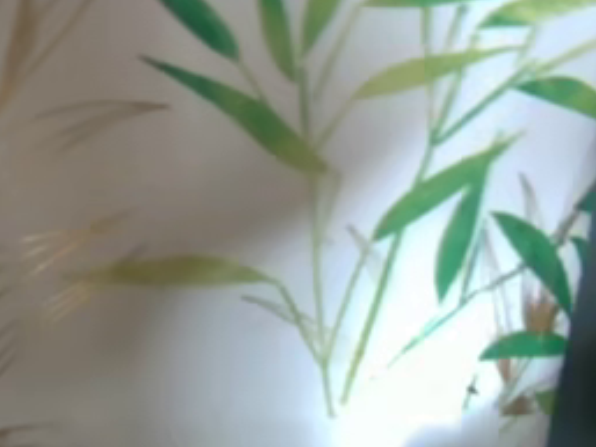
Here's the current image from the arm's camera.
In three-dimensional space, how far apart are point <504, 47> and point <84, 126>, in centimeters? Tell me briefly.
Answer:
Somewhere around 3 cm.
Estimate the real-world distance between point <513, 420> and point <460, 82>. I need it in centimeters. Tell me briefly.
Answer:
3 cm or so.
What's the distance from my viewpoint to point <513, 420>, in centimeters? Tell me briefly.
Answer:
Its depth is about 6 cm.
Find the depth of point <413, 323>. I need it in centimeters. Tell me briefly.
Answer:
The camera is 6 cm from point <413, 323>.
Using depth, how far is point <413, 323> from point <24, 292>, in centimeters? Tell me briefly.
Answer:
~3 cm
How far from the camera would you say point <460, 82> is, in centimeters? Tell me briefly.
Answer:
About 6 cm.
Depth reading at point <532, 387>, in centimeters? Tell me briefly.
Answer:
Maybe 6 cm.
